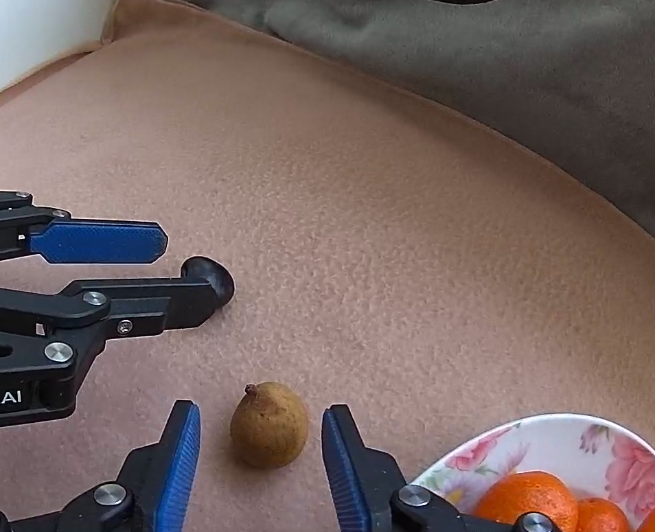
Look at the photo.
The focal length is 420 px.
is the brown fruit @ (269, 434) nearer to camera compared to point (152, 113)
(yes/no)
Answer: Yes.
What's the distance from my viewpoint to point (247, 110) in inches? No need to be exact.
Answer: ~11 in.
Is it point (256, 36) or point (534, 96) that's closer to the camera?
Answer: Point (534, 96).
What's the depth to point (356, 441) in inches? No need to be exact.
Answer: ~4 in.
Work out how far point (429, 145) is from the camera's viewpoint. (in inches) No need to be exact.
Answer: ~10 in.
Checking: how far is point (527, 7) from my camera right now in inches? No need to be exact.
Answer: ~7 in.
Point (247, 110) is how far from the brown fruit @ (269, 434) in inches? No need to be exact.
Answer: ~9 in.
